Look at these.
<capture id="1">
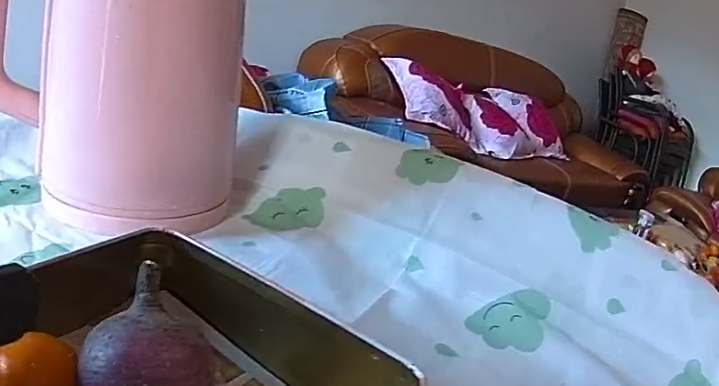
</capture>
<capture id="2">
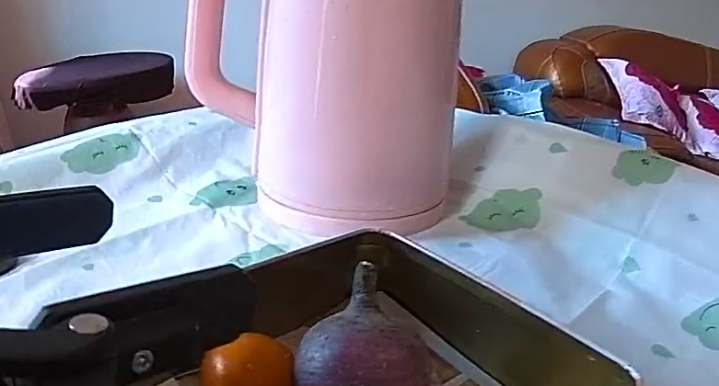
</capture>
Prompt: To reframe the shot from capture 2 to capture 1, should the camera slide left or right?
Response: Right.

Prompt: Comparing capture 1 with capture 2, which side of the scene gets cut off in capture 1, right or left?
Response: Left.

